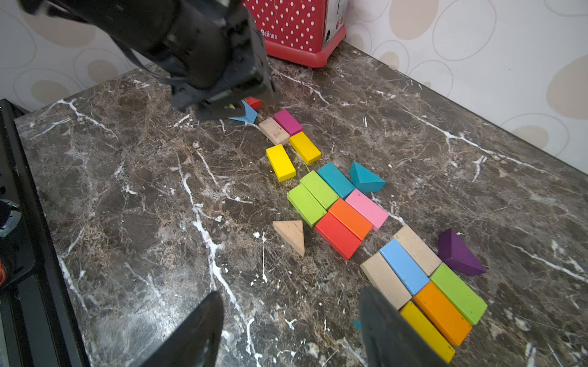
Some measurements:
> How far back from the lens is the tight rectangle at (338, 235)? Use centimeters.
about 28.5 cm
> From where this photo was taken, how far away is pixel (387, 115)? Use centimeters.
about 42.8 cm
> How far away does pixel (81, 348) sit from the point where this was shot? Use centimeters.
about 23.3 cm
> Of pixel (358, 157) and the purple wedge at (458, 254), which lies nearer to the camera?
the purple wedge at (458, 254)
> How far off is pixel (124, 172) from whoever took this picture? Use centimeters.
about 34.8 cm
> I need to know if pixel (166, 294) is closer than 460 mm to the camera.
yes
